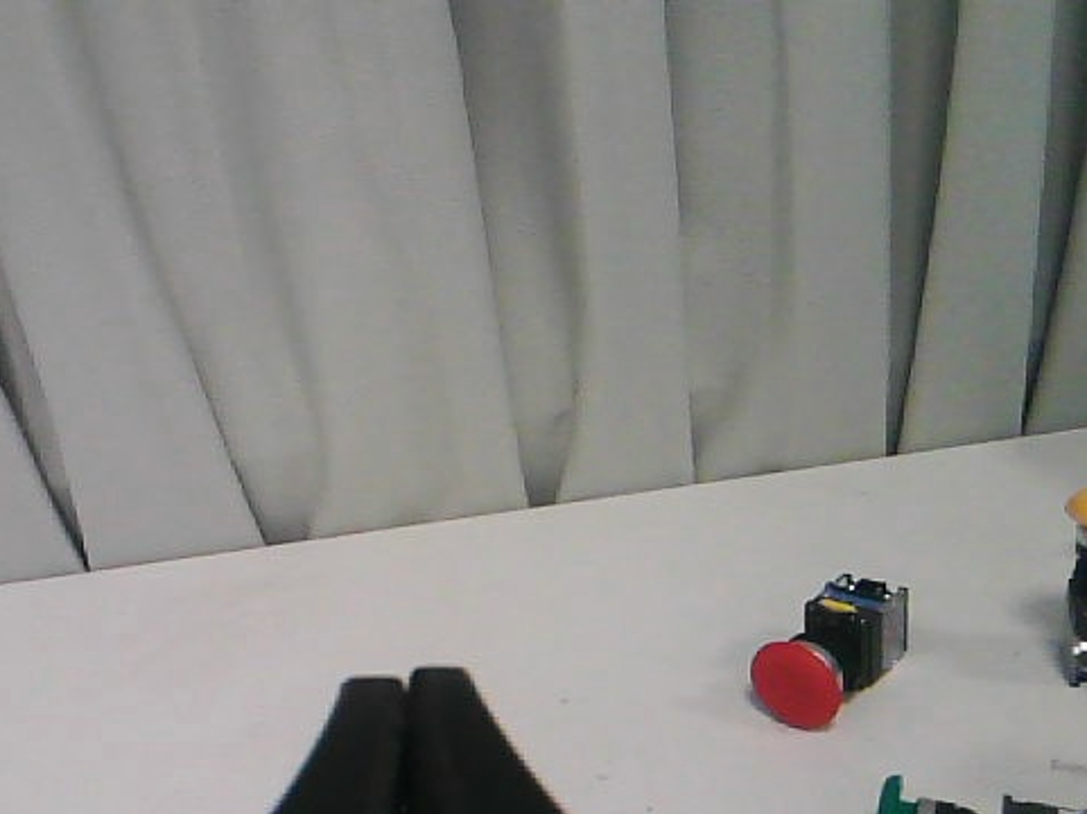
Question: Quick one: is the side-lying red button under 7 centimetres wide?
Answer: yes

